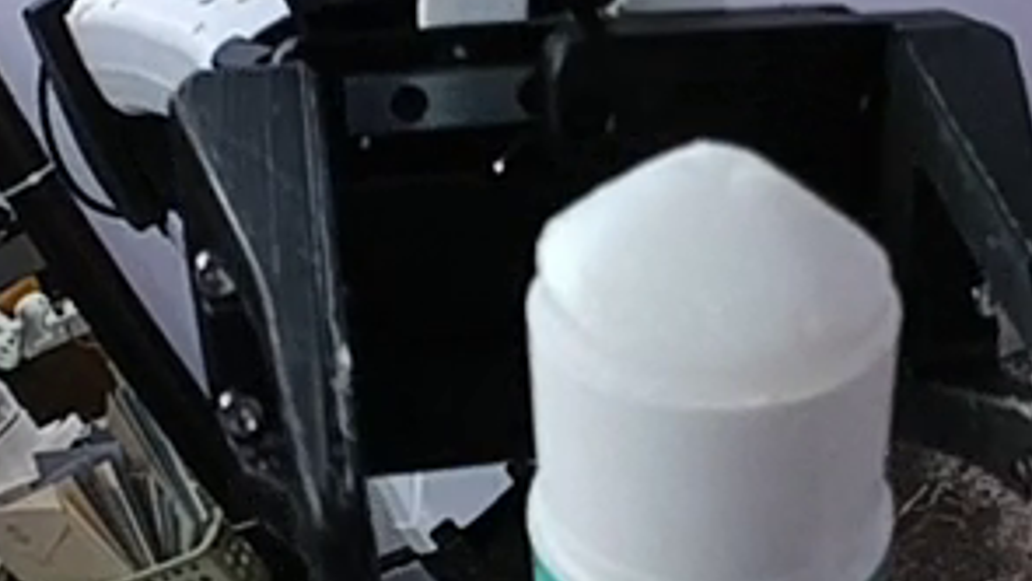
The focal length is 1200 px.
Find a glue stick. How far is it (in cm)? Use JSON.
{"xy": [711, 309], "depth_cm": 5.9}
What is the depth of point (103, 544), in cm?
76.8
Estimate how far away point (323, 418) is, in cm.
11.3
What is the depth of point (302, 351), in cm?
12.0
